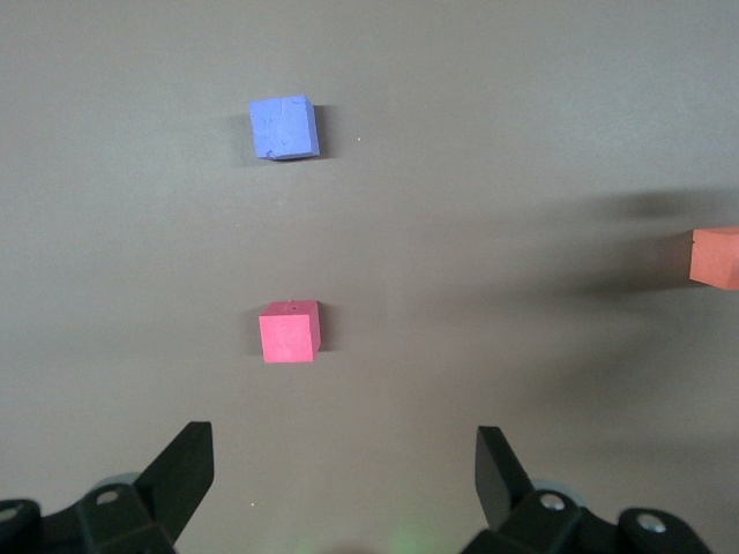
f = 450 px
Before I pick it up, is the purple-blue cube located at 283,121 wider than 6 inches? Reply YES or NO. NO
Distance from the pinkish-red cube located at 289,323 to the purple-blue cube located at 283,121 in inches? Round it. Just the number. 9
